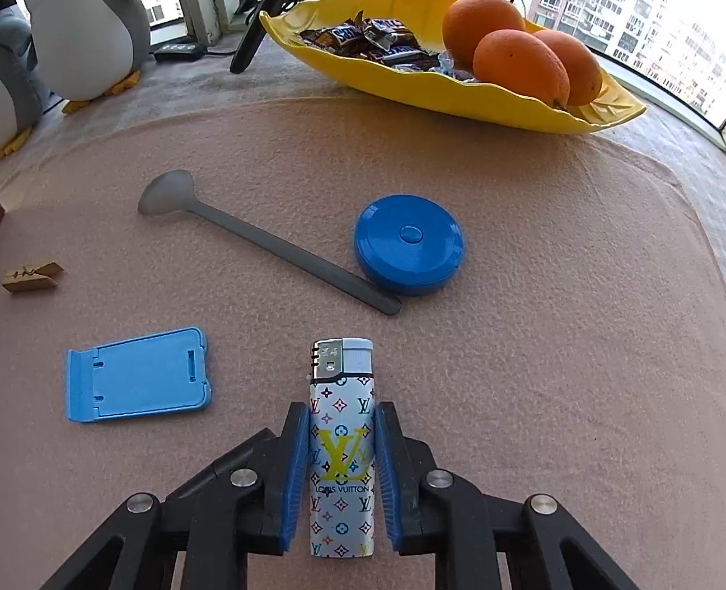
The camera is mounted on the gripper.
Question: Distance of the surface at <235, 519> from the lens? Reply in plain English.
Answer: Along the camera's viewing axis, the surface at <235, 519> is 2.3 inches out.

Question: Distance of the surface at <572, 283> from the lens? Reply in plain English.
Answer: Along the camera's viewing axis, the surface at <572, 283> is 6.3 inches out.

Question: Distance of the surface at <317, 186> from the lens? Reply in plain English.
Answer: Along the camera's viewing axis, the surface at <317, 186> is 7.0 inches out.

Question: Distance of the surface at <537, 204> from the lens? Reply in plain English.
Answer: Along the camera's viewing axis, the surface at <537, 204> is 7.2 inches out.

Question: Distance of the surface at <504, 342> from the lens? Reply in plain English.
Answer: Along the camera's viewing axis, the surface at <504, 342> is 5.7 inches out.

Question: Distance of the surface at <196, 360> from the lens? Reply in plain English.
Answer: Along the camera's viewing axis, the surface at <196, 360> is 5.1 inches out.

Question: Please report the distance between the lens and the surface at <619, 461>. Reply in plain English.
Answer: By my estimate, the surface at <619, 461> is 4.7 inches from the camera.

